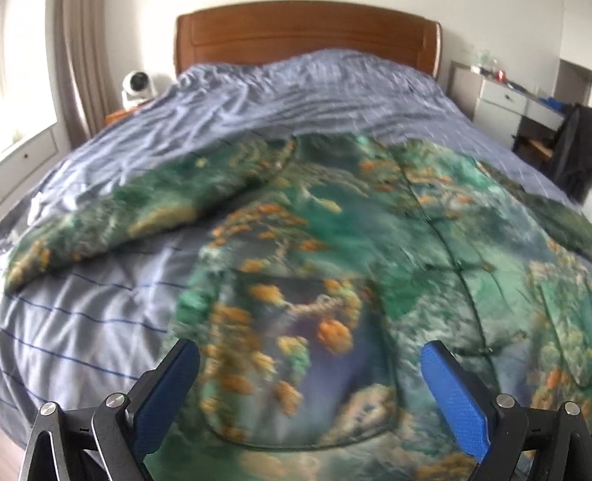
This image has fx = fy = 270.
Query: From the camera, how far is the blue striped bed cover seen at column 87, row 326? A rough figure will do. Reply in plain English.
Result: In camera coordinates, the blue striped bed cover seen at column 87, row 326 has a depth of 0.21 meters.
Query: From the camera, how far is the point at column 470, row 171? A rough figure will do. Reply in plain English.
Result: In camera coordinates, the point at column 470, row 171 has a depth of 0.44 meters.
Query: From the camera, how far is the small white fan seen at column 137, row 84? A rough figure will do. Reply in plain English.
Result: In camera coordinates, the small white fan seen at column 137, row 84 has a depth of 1.58 meters.
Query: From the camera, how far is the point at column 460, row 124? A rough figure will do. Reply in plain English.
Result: In camera coordinates, the point at column 460, row 124 has a depth of 0.87 meters.
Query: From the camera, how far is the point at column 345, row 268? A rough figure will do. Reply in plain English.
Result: In camera coordinates, the point at column 345, row 268 has a depth of 0.25 meters.
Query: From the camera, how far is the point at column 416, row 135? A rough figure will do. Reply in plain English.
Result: In camera coordinates, the point at column 416, row 135 has a depth of 0.66 meters.
